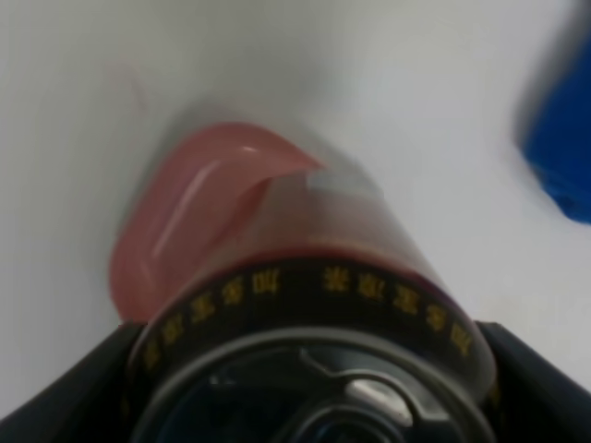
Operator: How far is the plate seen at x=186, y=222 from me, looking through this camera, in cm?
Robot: approximately 27.7 cm
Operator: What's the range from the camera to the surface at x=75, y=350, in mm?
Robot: approximately 288 mm
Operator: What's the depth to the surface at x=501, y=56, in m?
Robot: approximately 0.264 m
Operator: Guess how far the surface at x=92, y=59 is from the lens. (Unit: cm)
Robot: approximately 27.5 cm
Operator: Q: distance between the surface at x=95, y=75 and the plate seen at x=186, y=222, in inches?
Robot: approximately 3.3 in
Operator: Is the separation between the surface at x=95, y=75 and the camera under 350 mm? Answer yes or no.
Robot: yes
